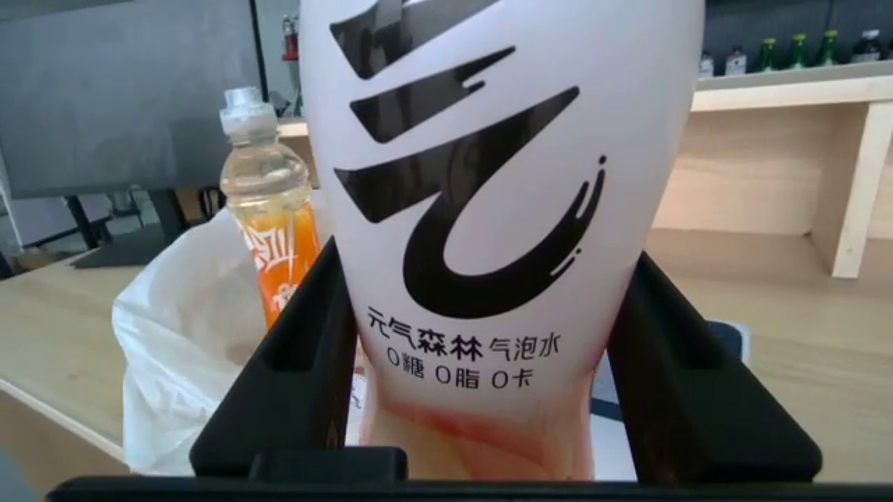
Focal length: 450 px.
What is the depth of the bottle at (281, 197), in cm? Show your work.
Actual size ≈ 6.0 cm
Opposite edges: (234, 214), (310, 188)
Size in the image = √((310 - 234)² + (214 - 188)²) = 80 px
Distance from the camera = focal length · actual size / size in the image = 450 · 6.0 / 80 = 33.8 cm
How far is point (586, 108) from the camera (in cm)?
6.2
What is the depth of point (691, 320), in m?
0.09
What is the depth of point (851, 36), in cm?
150.1
